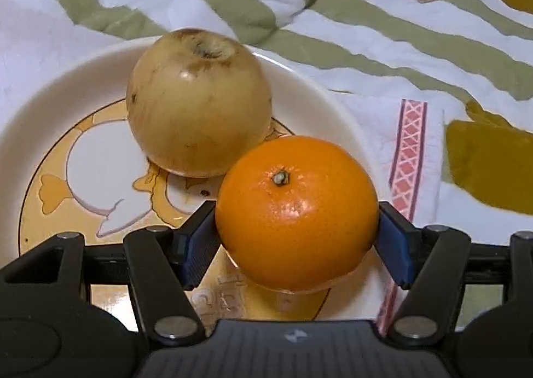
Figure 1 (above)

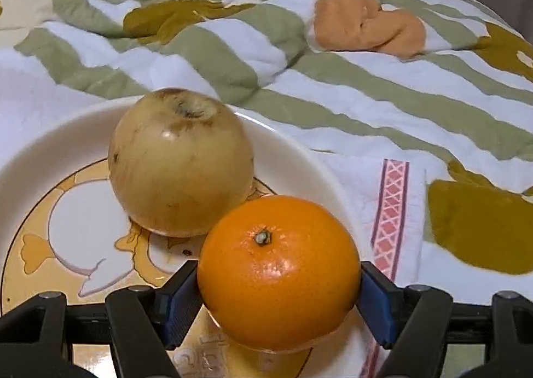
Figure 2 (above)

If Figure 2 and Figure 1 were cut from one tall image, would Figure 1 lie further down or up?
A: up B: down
B: down
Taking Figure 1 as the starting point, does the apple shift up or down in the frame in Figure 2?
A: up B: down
B: down
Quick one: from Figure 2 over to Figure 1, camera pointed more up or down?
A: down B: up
A: down
